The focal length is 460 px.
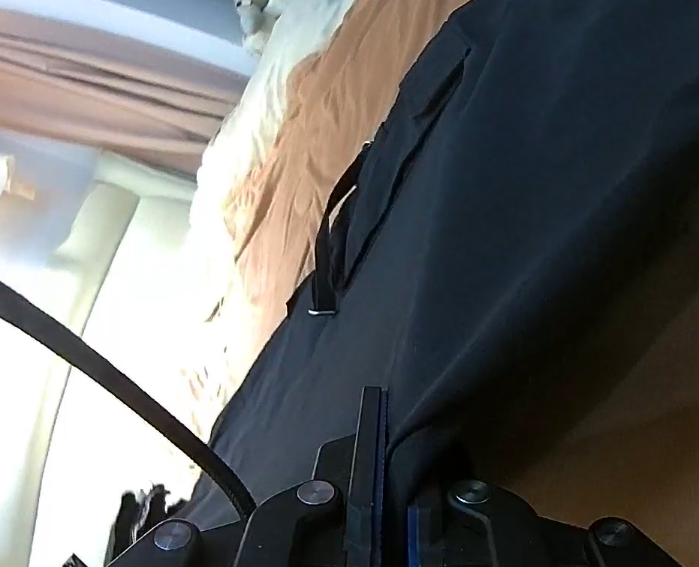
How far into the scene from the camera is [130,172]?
5.777ft

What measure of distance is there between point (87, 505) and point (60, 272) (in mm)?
790

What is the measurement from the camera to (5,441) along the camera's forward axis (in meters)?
0.909

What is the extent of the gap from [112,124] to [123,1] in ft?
1.659

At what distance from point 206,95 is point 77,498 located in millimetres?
1394

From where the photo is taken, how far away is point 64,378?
3.601 feet

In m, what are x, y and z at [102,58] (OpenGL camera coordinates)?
(-0.954, 0.843, -1.465)

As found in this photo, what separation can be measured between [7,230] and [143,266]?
0.579 metres

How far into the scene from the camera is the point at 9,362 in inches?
41.62

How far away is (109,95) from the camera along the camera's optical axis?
1.560 meters

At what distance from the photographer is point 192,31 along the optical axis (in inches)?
59.52

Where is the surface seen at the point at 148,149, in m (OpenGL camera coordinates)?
(-0.825, 0.540, -1.744)

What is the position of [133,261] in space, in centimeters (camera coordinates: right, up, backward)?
(-73.9, 7.6, -149.1)

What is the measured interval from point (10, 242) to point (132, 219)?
1.596 feet

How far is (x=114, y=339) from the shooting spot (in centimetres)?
125.3

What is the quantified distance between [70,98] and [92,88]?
4.89 inches

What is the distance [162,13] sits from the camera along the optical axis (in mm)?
1483

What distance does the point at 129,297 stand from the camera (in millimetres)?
1381
